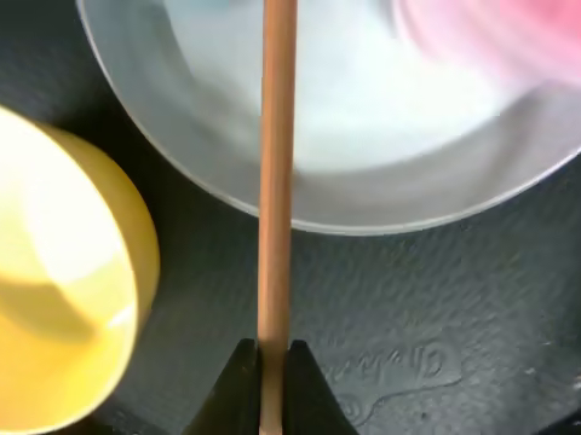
Check whether the distance from the camera to the white plate at (364, 157) is below 20 cm. Answer: Yes
what is distance of the round black tray at (449, 351) to the camera
In centimeters, please. Answer in a sentence. Answer: The distance from the camera to the round black tray at (449, 351) is 16.1 cm.
Checking: how far is the surface at (242, 357) from my camera right now? In centimeters, please. Answer in a sentence. Answer: Seen from the camera, the surface at (242, 357) lies at a depth of 8.1 cm.
What's the camera depth reading for the surface at (205, 302)? In centimeters, please. Answer in a sentence. Answer: Looking through the camera, the surface at (205, 302) is about 16.9 cm away.
which is nearer, the surface at (65, 277) or the surface at (517, 54)
Answer in a sentence. Answer: Of the surface at (65, 277) and the surface at (517, 54), the shallower in depth is the surface at (517, 54).
Tell me: the surface at (471, 338) or the surface at (517, 140), which is nearer the camera? Answer in a sentence. Answer: Looking at the surface at (471, 338) and the surface at (517, 140), the camera sits closer to the surface at (517, 140).
Tell me the distance between the camera and the surface at (344, 82). In centimeters, please. Answer in a sentence. Answer: The distance from the camera to the surface at (344, 82) is 14.1 cm.
